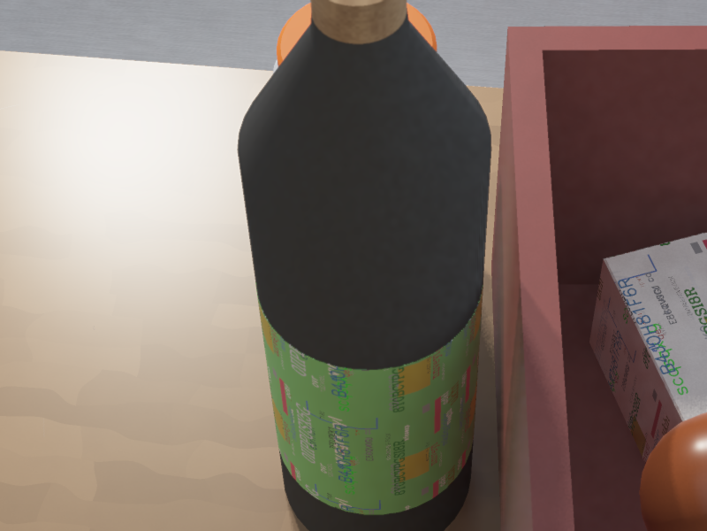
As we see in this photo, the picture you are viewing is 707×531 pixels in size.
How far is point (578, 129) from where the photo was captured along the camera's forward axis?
2.233 feet

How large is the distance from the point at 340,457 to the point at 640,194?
0.654ft

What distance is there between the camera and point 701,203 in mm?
720

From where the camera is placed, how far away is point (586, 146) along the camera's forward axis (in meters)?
0.690

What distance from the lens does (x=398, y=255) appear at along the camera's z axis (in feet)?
1.685

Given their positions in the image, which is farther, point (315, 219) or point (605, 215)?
point (605, 215)

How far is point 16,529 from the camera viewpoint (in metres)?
0.706

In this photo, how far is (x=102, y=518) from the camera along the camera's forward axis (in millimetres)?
708

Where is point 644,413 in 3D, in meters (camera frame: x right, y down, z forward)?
(0.131, 0.067, 0.695)

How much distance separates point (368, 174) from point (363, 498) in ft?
0.655

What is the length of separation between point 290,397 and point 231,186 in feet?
0.774

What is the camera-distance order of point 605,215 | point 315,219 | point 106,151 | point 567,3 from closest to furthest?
point 315,219 < point 605,215 < point 106,151 < point 567,3

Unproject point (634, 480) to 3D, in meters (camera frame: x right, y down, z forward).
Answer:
(0.129, 0.099, 0.708)

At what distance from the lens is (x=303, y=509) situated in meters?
0.688

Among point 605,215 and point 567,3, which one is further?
point 567,3

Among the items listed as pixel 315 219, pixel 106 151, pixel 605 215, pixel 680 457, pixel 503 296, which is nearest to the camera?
pixel 315 219

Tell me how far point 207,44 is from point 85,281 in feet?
4.501

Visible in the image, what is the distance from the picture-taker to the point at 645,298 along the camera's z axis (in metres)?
0.683

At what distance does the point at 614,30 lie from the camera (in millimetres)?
647

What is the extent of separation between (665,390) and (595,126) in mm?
119

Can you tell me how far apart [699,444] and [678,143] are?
6.47 inches

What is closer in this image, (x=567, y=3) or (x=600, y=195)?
(x=600, y=195)

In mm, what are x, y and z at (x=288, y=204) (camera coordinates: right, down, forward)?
(-21, -20, 509)
